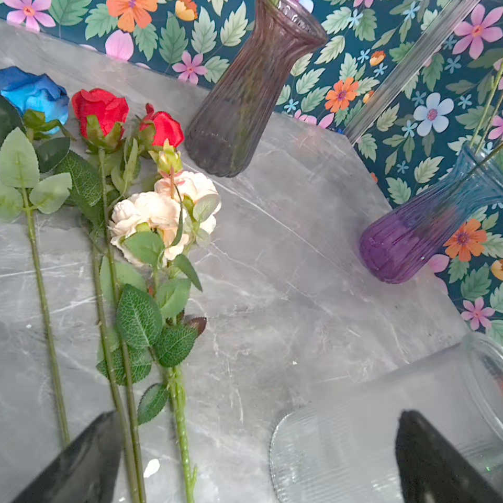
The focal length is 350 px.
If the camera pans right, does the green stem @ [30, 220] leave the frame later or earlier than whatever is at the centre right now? earlier
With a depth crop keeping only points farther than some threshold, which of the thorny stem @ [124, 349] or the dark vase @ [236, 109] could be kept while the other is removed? the dark vase
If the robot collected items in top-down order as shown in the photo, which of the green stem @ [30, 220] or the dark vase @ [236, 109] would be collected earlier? the dark vase
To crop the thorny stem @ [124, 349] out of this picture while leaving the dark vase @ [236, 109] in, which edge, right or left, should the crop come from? left
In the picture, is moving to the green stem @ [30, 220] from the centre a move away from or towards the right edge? away from
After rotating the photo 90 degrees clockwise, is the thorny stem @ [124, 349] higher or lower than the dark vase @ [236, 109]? higher
